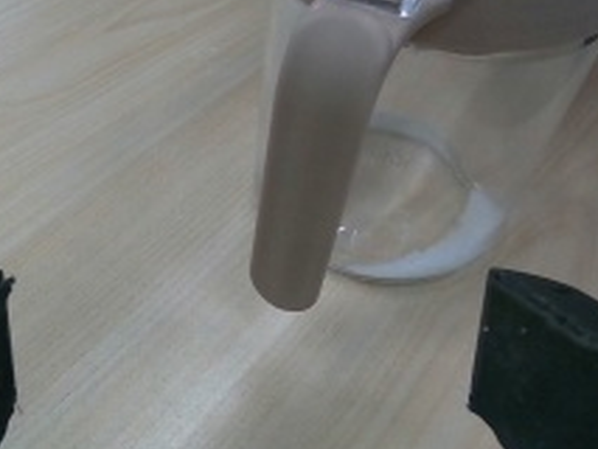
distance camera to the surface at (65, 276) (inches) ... 6.8
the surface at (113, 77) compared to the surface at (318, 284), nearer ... surface at (318, 284)
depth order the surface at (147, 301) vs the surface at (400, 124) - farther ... surface at (147, 301)
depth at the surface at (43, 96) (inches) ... 9.0
